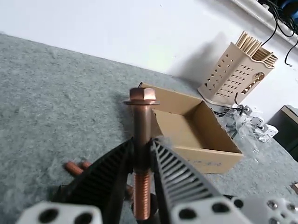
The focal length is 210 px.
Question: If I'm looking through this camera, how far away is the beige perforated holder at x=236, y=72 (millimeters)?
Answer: 542 millimeters

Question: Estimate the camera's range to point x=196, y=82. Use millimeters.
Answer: 676 millimeters

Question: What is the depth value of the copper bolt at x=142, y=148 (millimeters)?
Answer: 114 millimeters

